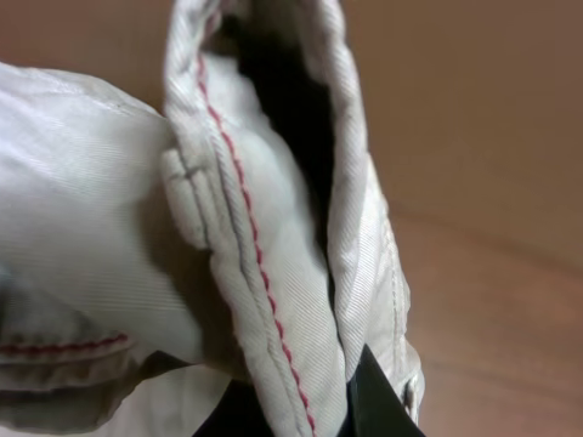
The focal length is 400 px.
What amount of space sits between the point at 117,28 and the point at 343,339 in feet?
1.11

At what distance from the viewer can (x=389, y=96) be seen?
0.31 meters

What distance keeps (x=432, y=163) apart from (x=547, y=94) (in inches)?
4.74

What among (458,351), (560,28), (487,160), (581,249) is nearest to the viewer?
(560,28)

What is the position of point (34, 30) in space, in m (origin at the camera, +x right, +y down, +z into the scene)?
(-0.218, -0.160, 0.353)

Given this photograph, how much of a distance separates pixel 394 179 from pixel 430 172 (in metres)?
0.04

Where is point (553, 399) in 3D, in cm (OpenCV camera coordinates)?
(27.9, 19.4, 39.4)

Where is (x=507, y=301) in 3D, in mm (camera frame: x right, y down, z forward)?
(251, 97, 437)

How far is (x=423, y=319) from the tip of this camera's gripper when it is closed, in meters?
0.34

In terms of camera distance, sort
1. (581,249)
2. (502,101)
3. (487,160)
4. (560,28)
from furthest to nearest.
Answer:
(581,249)
(487,160)
(502,101)
(560,28)

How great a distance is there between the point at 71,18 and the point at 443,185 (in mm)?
365

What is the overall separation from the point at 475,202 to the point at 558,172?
0.09 meters

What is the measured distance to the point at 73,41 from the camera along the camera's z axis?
0.35 m

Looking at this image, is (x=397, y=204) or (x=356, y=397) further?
(x=397, y=204)

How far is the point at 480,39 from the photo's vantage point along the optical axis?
0.25 metres

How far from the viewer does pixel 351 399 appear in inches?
2.59

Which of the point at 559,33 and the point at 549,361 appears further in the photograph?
the point at 549,361

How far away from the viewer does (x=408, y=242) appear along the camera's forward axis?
0.45 metres

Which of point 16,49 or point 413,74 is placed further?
point 16,49

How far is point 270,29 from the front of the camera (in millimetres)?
88

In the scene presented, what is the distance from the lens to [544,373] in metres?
0.41

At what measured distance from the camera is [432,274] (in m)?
0.43

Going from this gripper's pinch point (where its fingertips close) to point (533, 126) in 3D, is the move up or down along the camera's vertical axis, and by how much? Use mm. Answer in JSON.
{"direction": "up", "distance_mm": 108}

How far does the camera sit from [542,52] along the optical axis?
0.798 ft

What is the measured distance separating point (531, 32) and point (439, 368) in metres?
0.31

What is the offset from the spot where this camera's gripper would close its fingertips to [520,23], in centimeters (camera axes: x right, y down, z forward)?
(13.4, -15.4, 13.6)

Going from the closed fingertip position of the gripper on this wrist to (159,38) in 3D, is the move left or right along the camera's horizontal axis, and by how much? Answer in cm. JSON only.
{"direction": "left", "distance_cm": 11.2}
